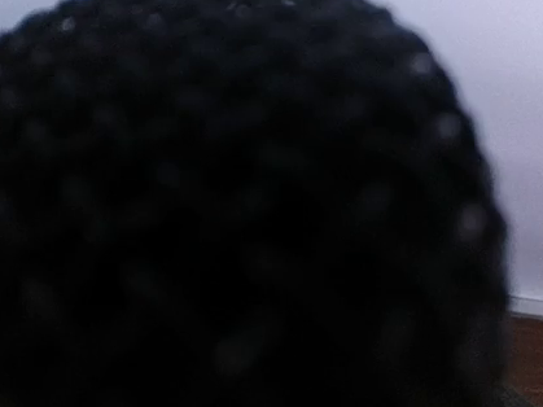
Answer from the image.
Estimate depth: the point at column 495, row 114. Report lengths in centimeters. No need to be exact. 31
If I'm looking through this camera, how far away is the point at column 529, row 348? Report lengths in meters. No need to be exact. 0.39
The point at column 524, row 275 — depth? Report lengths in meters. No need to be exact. 0.41
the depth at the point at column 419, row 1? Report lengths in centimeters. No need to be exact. 27
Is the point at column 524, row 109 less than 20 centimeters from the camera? No
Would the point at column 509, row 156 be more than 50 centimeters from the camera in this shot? No
